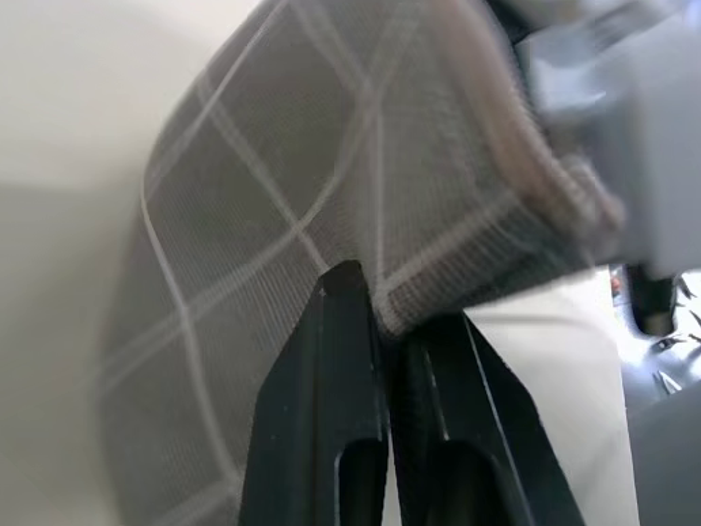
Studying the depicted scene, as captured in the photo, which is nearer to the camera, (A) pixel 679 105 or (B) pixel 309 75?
(A) pixel 679 105

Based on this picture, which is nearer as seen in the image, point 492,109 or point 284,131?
point 492,109

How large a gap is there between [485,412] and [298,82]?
3.18 inches

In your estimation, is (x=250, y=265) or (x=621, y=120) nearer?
(x=621, y=120)

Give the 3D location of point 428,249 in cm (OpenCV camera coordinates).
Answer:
(1.0, -0.2, 6.9)

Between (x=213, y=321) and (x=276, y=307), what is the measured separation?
2.0 cm

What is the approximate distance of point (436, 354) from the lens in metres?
0.07

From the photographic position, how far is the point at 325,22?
0.11 metres

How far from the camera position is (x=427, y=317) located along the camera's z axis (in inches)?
2.78

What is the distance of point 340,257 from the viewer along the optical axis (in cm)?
10.0

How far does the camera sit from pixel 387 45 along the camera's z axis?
0.09 meters

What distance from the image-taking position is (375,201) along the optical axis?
8.2 cm

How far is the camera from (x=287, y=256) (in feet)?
0.37

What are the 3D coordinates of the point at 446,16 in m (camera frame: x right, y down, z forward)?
(0.014, -0.036, 0.078)

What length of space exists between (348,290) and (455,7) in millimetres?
44

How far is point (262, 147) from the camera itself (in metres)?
0.12

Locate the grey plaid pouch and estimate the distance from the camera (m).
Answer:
(309,188), 0.110 m

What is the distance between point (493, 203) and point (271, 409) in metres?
0.04
